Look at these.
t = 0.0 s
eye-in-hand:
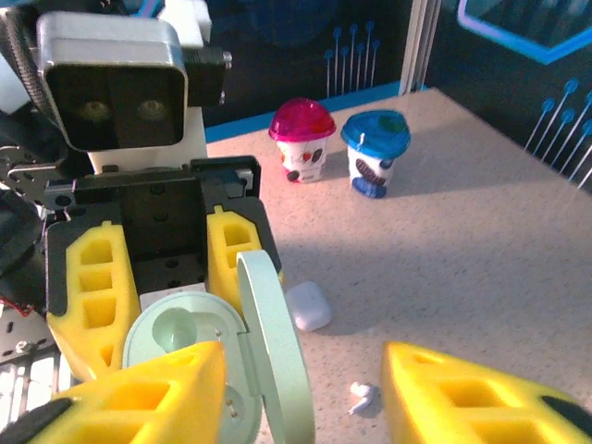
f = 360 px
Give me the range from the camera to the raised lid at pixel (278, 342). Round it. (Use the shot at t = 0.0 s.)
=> 9 cm.
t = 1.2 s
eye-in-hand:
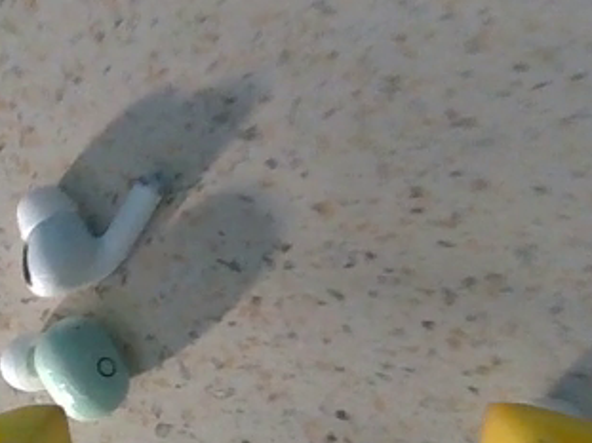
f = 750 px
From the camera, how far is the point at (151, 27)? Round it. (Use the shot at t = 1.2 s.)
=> 15 cm.
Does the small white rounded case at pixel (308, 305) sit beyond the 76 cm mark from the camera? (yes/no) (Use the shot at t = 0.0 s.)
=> No.
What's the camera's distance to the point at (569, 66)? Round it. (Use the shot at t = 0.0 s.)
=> 53 cm.
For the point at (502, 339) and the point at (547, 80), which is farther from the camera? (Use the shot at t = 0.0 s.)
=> The point at (547, 80).
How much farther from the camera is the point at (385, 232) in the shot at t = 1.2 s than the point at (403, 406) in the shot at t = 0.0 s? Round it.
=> 7 cm.
